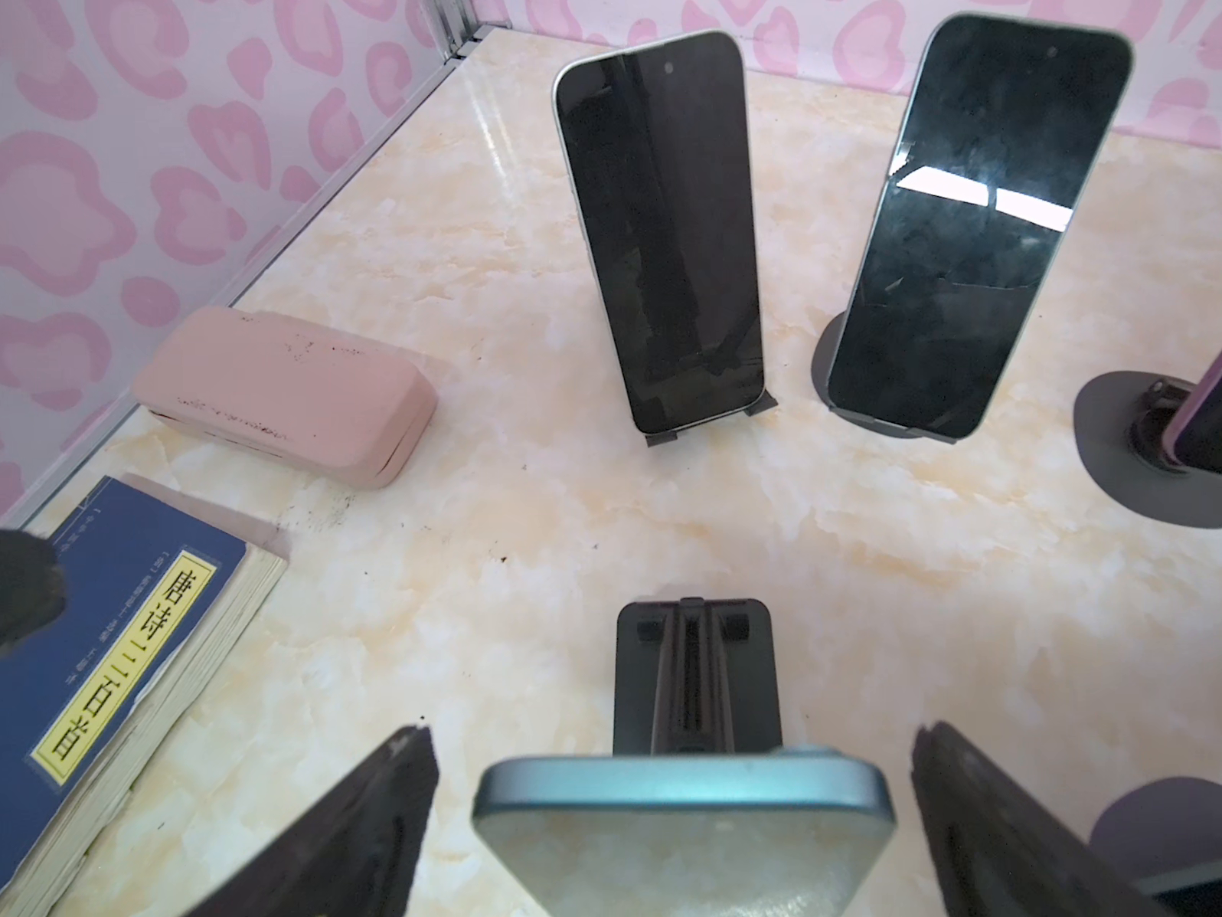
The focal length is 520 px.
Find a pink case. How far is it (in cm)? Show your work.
Position in the image: (263, 381)
Endpoints: (265, 453), (307, 322)
Apparent size = sqrt((307 - 265)^2 + (453 - 322)^2) = 138 px
Actual size: about 7.7 cm
Depth = focal length * actual size / apparent size = 520 * 7.7 / 138 = 29.0 cm
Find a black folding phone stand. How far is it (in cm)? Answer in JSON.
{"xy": [697, 700], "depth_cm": 17.4}
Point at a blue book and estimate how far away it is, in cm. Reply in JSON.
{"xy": [155, 598], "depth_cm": 24.6}
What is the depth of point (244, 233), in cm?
42.8
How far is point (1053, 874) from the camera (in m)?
0.06
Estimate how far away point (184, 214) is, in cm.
38.8
